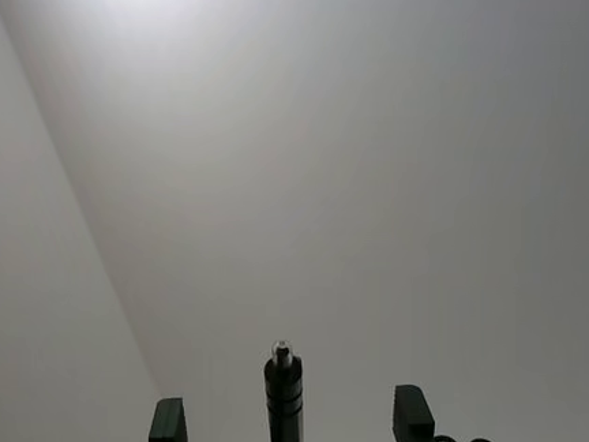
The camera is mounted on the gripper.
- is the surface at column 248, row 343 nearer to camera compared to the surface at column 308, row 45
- no
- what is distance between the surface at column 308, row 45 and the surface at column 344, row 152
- 0.125 meters
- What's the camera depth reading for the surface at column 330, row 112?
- 0.622 meters
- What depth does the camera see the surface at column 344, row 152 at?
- 0.627 meters
